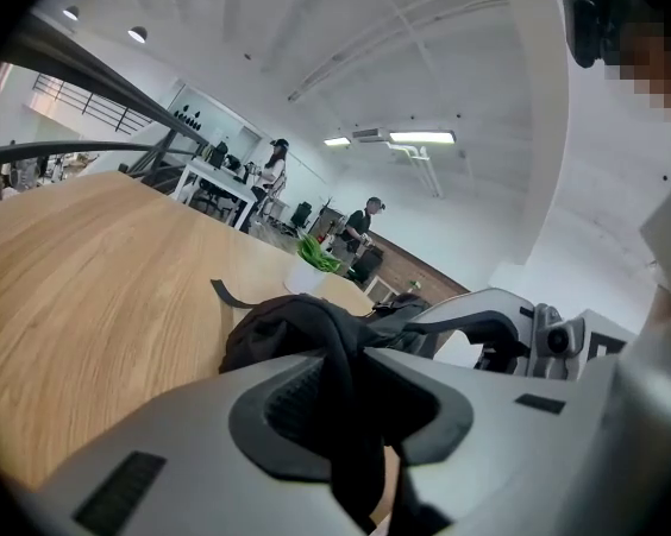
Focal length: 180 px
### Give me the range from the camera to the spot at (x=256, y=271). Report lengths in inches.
Roughly 17.8 in

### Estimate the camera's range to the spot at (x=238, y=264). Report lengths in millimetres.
Roughly 421 mm

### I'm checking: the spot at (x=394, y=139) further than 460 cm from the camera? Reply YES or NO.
NO

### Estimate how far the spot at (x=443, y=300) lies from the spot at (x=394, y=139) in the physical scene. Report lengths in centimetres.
Roughly 286.3 cm

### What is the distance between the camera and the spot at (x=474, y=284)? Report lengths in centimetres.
Roughly 243.4 cm

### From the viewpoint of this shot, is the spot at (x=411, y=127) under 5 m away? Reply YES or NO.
YES

